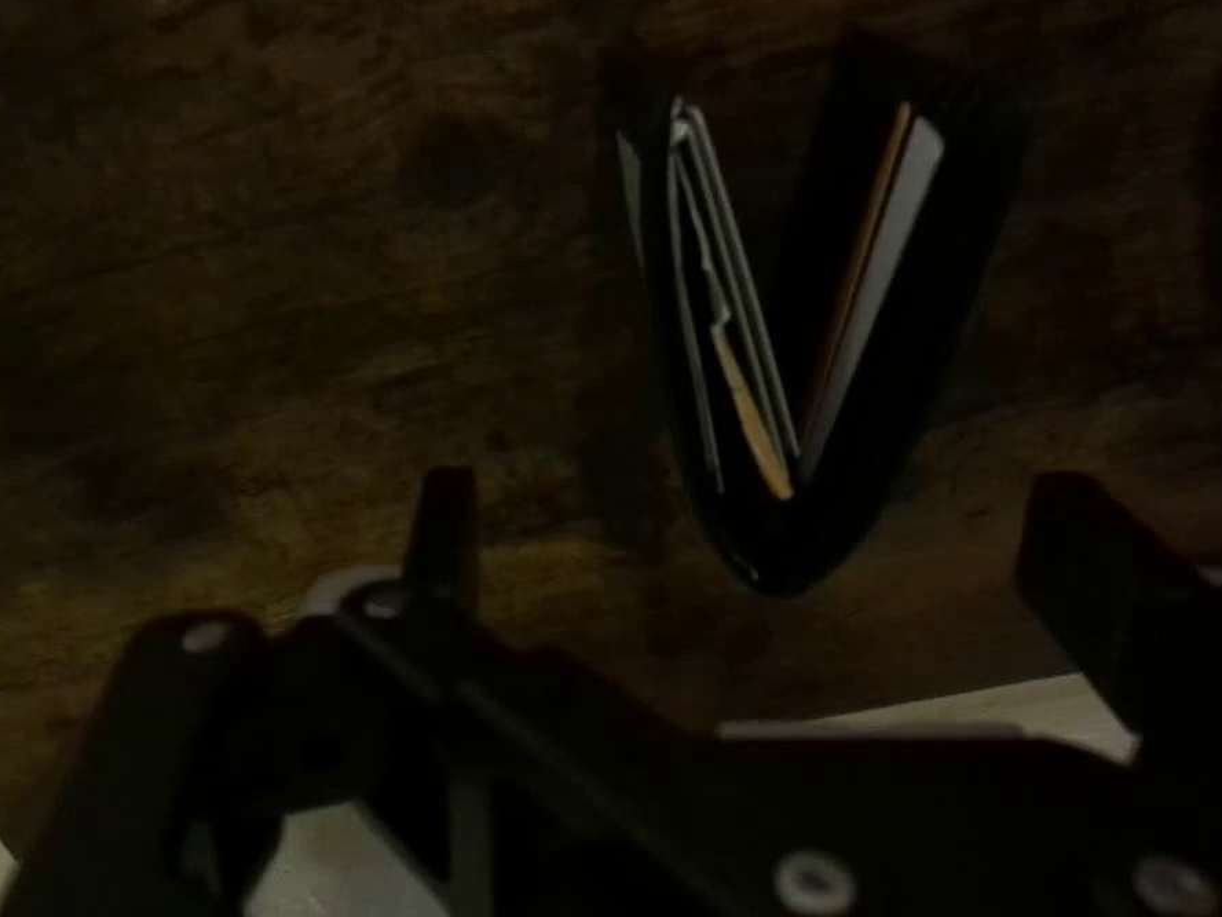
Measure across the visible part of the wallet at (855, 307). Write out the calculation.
Actual size ≈ 6.4 cm
Edge pixels: (657, 348), (979, 283)
Apparent size = √((979 − 657)² + (348 − 283)²) = 328 px
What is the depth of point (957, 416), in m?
0.301
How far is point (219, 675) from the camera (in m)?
0.101
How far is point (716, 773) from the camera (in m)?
0.080
